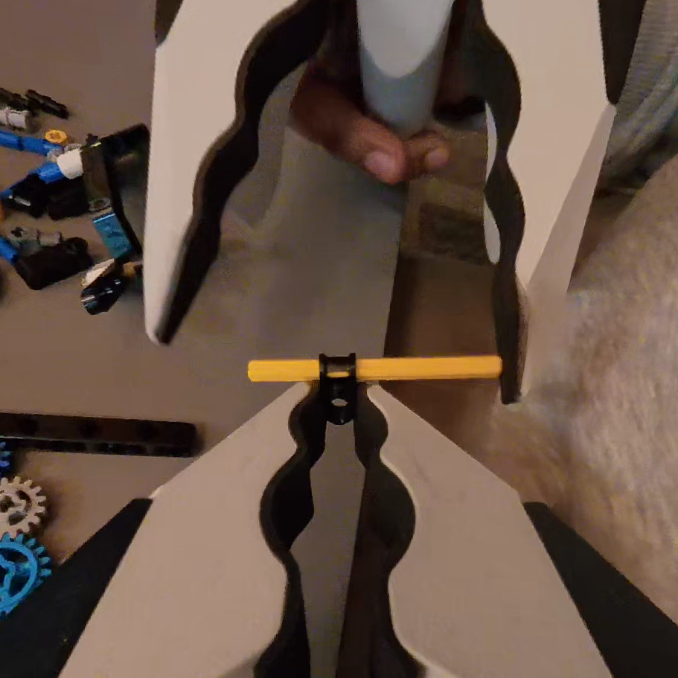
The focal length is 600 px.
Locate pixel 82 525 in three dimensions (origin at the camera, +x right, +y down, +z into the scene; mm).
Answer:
(-69, 51, 155)

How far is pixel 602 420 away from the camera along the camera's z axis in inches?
6.01

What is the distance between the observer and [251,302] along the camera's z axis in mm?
215

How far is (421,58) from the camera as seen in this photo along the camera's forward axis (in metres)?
0.18

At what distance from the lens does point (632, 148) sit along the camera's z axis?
272 millimetres

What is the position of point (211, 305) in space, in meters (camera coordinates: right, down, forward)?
(-0.044, -0.009, 0.212)

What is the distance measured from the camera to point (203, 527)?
0.283 ft

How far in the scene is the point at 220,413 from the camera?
0.605 ft

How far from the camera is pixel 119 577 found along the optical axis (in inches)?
3.02

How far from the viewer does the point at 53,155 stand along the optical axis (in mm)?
235

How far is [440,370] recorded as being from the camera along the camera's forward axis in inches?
5.15
